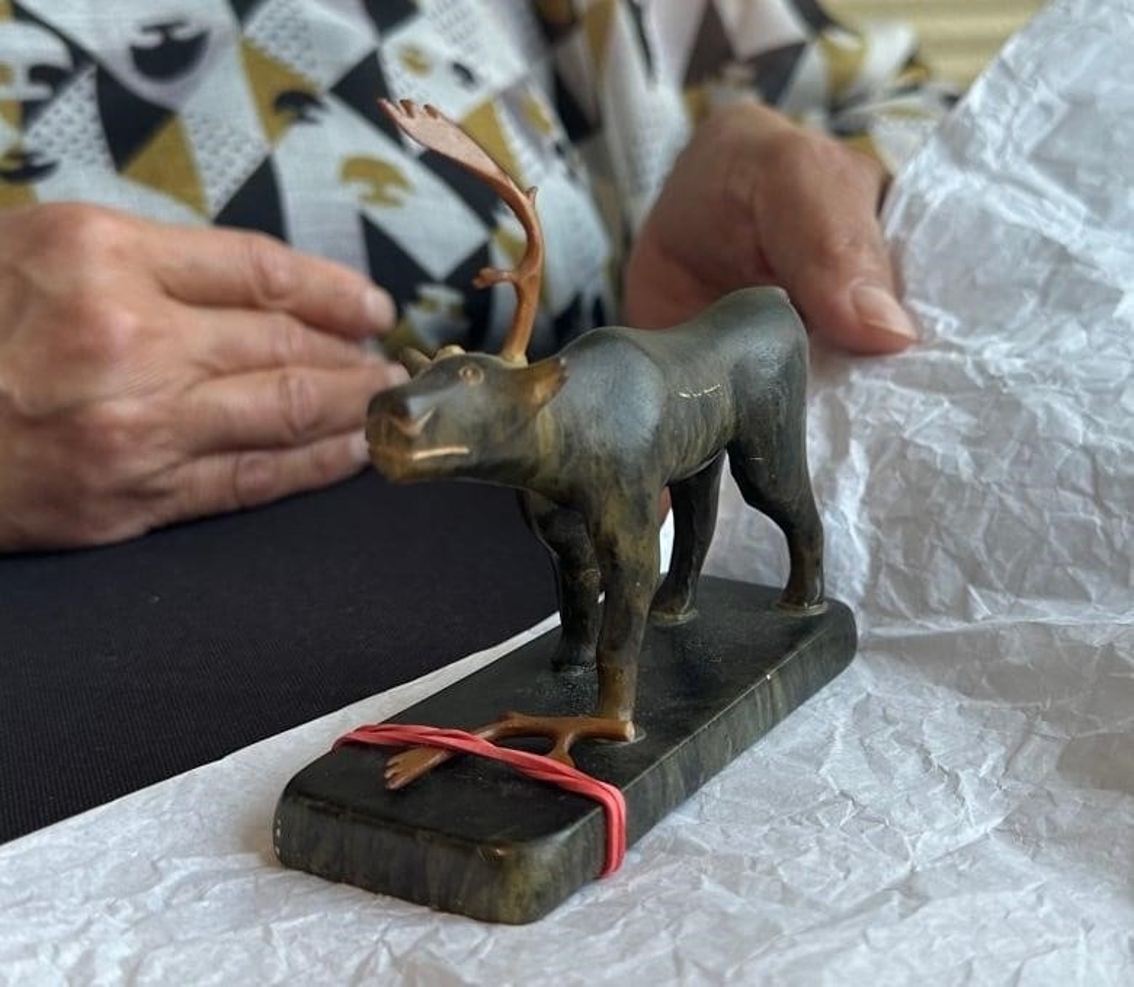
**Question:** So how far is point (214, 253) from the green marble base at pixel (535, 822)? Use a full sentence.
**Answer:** The distance of point (214, 253) from the green marble base at pixel (535, 822) is about 13.2 inches.

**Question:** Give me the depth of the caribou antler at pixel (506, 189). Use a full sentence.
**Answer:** The caribou antler at pixel (506, 189) lies at roughly 20.2 inches from the camera.

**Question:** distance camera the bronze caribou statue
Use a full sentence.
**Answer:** Along the camera's viewing axis, the bronze caribou statue is 19.9 inches out.

